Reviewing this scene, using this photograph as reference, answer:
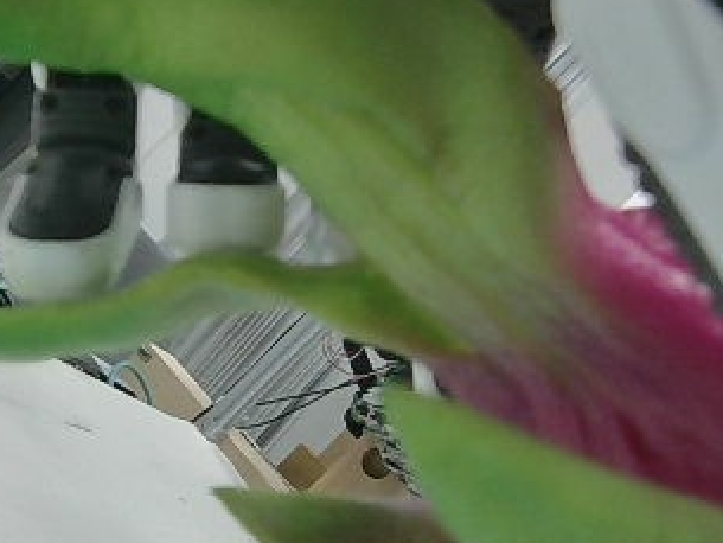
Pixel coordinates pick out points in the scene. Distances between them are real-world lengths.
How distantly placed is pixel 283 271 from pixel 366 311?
0.018 metres

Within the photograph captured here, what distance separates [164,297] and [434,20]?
69mm

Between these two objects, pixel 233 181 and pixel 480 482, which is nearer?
pixel 480 482

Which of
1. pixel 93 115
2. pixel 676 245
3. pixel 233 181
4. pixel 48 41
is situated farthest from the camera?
pixel 233 181

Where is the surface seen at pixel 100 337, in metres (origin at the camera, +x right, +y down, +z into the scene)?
(-0.040, 0.010, 0.166)

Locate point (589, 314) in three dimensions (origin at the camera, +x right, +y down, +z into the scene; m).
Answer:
(0.023, 0.004, 0.113)

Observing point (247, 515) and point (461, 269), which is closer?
point (461, 269)

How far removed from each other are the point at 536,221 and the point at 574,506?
29 millimetres

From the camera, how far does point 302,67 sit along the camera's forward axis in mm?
106

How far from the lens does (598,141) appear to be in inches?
4.50

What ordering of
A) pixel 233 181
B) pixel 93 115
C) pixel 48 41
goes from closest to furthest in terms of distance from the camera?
1. pixel 48 41
2. pixel 93 115
3. pixel 233 181

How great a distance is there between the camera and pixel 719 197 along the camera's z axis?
8.3 cm

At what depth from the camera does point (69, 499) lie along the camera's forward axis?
0.860 m

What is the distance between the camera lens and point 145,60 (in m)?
0.109

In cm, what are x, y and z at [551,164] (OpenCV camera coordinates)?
(1.9, -1.1, 11.2)

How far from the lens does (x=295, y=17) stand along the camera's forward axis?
10.3 centimetres

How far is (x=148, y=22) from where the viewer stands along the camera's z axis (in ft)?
0.348

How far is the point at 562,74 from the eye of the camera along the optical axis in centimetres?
18.6

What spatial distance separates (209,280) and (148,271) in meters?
0.028

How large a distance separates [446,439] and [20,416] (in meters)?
0.854

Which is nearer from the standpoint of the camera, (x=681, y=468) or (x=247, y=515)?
(x=681, y=468)

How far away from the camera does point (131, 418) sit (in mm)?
1242
